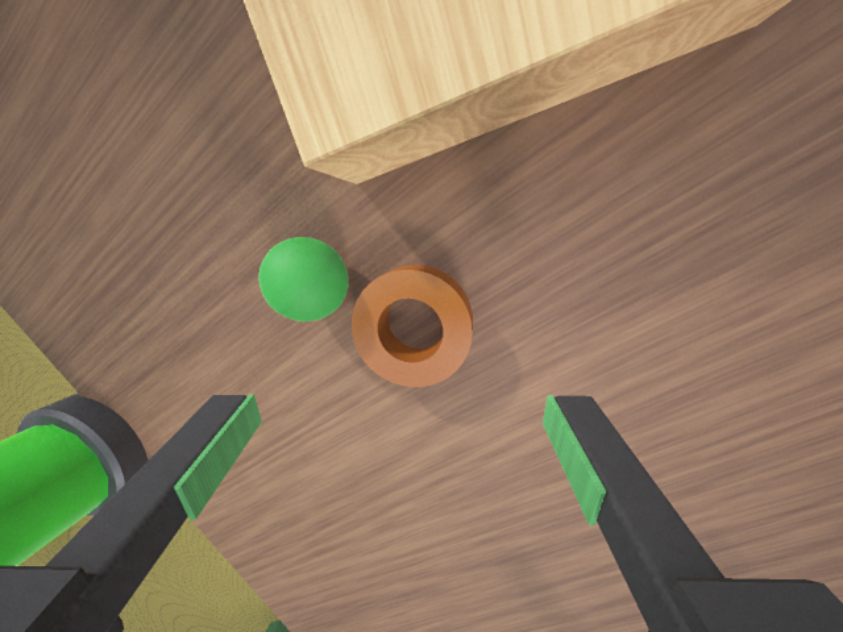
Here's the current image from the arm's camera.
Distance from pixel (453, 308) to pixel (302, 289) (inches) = 2.6
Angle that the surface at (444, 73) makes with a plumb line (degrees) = 90
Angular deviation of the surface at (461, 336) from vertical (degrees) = 90
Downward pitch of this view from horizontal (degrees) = 71
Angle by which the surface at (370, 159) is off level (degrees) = 90
